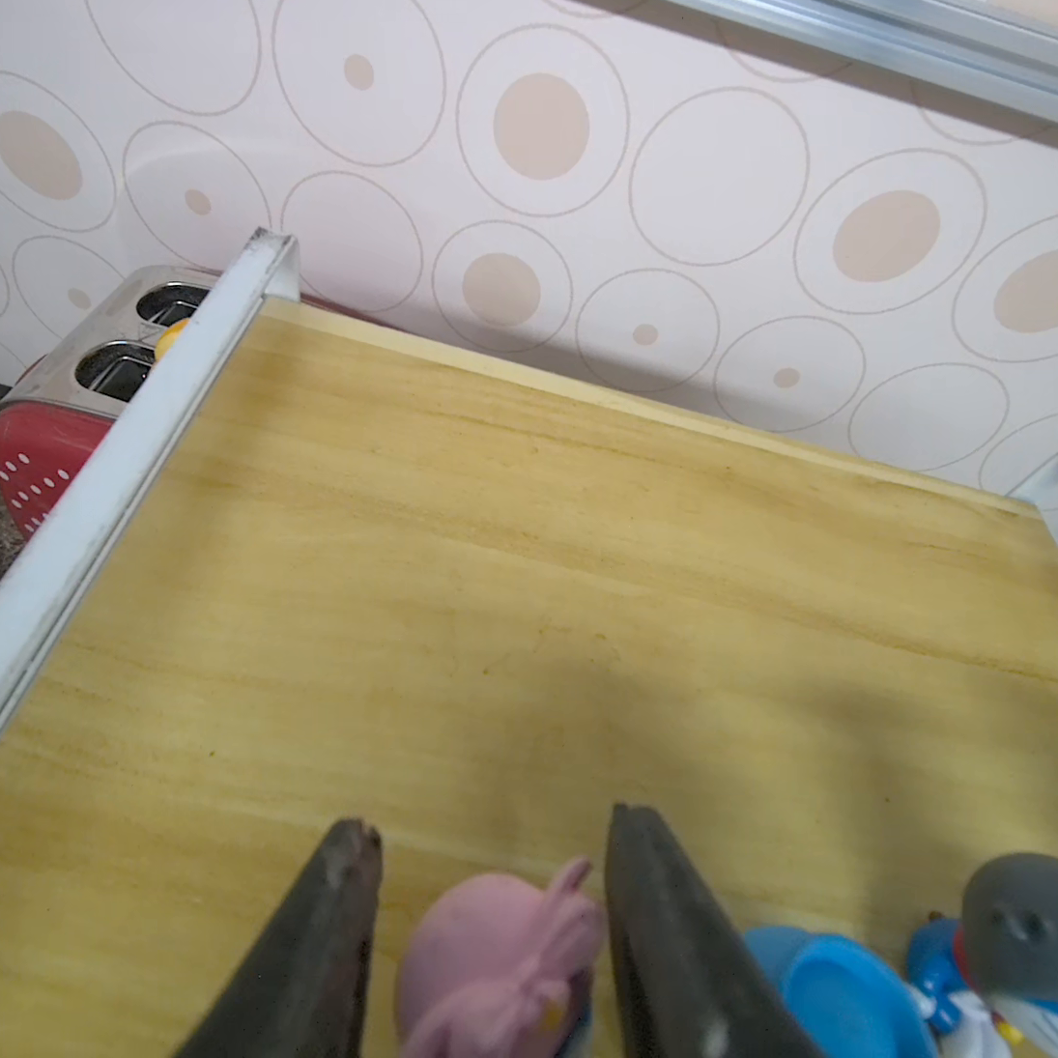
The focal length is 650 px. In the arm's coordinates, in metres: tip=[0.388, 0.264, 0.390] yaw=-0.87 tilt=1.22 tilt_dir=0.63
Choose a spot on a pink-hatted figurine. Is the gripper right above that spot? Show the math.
Pink-hatted figurine: pixel (499, 952)
Going straight down, the gripper lands at: (496, 847)
Error right in the picture: about 0.000 m
Error up in the picture: about -0.013 m
Picture right, in the arm's axes = (cos(yaw), sin(yaw)) = (cos(-0.87), sin(-0.87)) = (0.645, -0.764)
Picture up, in the arm's axes = (-sin(yaw), cos(yaw)) = (0.764, 0.645)
Move = error right * picture right + error up * picture up = 0.000 * (0.645, -0.764) + (-0.013) * (0.764, 0.645) = (-0.010, -0.008) m
New position = tip + move = (0.388, 0.264) + (-0.010, -0.008) = (0.378, 0.256) m
Length of the move = sqrt((-0.010)^2 + (-0.008)^2) = 0.013 m
Lined up (within 0.02 m)? 0.013 < 0.02, so yes
